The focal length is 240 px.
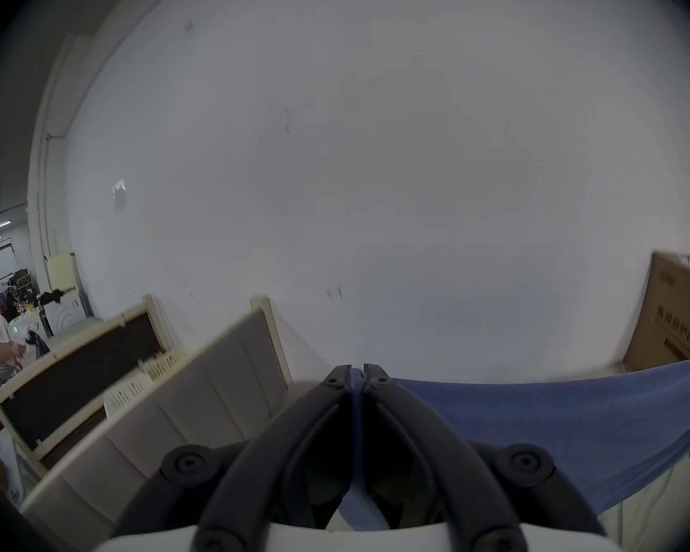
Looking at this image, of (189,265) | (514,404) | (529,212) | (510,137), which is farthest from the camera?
(189,265)

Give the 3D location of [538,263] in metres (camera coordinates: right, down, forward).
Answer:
(0.562, -0.035, 0.539)

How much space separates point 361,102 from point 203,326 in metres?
1.14

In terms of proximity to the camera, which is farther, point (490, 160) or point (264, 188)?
point (264, 188)

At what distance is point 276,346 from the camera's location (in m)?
0.85

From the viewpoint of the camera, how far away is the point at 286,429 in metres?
0.06

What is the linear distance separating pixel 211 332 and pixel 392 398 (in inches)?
46.32

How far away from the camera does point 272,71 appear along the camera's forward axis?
57.0 centimetres

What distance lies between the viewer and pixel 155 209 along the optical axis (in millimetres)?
897

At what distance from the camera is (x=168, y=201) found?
85.5cm

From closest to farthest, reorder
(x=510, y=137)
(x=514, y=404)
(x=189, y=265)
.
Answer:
(x=510, y=137), (x=514, y=404), (x=189, y=265)

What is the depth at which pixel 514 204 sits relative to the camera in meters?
0.52

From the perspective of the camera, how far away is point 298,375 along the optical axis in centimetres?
93.5

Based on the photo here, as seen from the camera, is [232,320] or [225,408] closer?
[225,408]

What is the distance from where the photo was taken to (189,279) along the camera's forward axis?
3.118ft

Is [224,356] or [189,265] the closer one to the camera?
[224,356]

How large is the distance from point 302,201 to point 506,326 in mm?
748

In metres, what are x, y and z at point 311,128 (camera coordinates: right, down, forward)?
(-0.104, -0.431, 0.607)

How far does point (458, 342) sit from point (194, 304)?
3.723 feet

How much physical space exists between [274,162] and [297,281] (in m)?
0.39

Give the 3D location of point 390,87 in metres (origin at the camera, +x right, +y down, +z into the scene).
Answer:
(0.119, -0.516, 0.507)

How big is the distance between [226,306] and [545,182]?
121.1cm

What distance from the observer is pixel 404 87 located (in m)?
0.50
